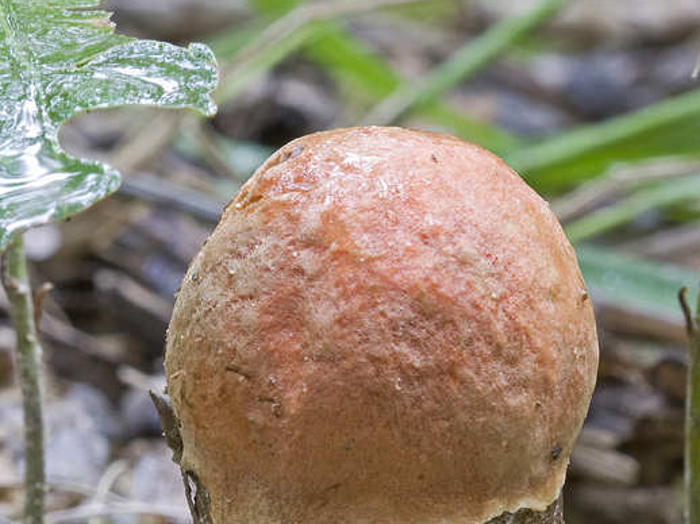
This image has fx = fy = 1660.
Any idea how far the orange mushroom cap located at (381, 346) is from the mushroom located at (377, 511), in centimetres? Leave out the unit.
2.1

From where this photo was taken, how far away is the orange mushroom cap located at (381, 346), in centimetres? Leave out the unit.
20.6

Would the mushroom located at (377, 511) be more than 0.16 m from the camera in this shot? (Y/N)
Y

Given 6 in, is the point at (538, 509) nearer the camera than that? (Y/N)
N

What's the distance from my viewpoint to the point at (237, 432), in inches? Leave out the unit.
8.4

